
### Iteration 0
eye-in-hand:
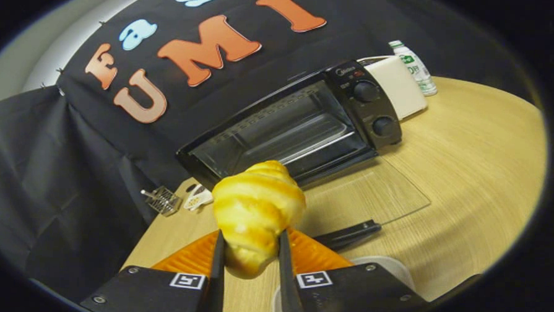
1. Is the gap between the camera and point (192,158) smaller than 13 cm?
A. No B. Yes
A.

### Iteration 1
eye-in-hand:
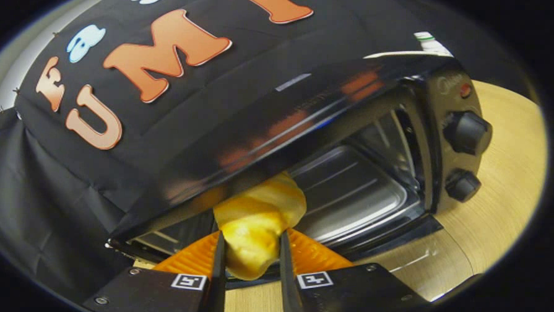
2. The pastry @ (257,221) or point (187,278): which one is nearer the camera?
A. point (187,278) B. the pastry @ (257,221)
A.
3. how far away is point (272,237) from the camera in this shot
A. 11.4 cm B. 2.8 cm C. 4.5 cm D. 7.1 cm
A.
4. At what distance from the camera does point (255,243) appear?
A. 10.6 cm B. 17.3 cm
A.
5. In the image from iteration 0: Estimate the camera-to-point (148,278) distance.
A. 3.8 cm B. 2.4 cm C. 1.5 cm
A.
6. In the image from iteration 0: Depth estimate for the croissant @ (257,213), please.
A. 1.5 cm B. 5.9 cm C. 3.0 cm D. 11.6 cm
D.
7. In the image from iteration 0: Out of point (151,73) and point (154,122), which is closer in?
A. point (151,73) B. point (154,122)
A.
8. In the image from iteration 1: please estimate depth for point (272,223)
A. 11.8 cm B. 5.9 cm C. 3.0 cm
A.
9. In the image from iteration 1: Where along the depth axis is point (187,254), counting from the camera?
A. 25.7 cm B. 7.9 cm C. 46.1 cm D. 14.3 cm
B.
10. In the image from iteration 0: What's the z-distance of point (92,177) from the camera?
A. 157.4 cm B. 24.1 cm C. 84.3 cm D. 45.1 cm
D.
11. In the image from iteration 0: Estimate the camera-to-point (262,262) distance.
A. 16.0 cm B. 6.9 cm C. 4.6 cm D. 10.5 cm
D.
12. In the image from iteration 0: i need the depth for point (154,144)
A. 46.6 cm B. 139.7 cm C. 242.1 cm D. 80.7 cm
D.
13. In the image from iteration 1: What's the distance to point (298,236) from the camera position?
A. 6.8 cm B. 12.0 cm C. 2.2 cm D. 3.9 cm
B.
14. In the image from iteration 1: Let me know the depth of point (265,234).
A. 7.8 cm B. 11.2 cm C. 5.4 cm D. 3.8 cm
B.
